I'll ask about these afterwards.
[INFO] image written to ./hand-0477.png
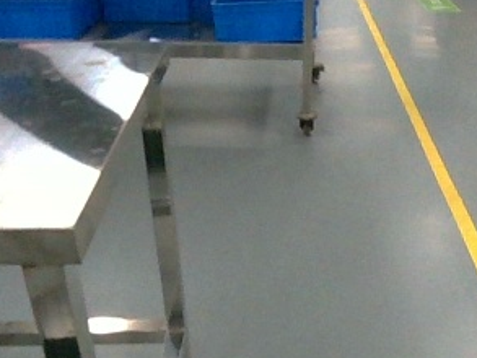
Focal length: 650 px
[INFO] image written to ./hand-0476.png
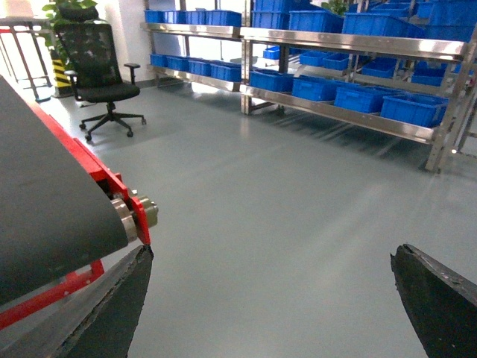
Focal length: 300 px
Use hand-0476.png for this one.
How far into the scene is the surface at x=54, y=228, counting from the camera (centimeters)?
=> 46.1
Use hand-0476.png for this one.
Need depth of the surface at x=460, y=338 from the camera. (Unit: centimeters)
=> 7.5
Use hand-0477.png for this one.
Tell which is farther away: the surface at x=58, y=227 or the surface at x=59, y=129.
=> surface at x=59, y=129
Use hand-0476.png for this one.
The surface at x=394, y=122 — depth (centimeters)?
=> 221.2
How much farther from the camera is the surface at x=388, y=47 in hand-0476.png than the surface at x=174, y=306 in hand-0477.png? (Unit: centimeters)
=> 70.6
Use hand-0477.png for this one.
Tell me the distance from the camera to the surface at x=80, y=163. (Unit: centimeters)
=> 69.4
